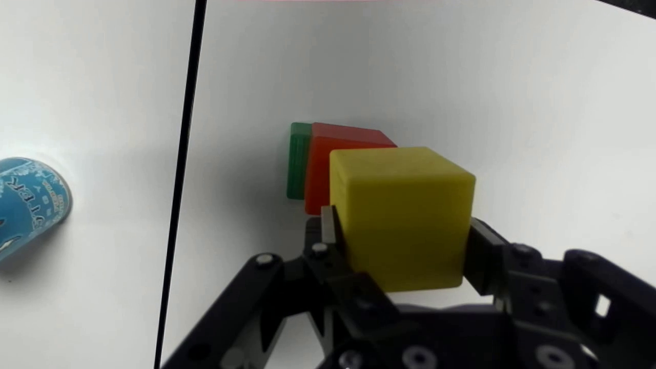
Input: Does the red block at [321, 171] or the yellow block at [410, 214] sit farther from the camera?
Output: red block
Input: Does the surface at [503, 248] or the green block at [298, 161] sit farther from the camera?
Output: green block at [298, 161]
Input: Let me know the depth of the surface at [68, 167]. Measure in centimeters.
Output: 29.7
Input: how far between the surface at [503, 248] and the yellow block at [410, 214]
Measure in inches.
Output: 1.3
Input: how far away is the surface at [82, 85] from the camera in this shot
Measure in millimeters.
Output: 275
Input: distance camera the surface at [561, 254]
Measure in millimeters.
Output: 353
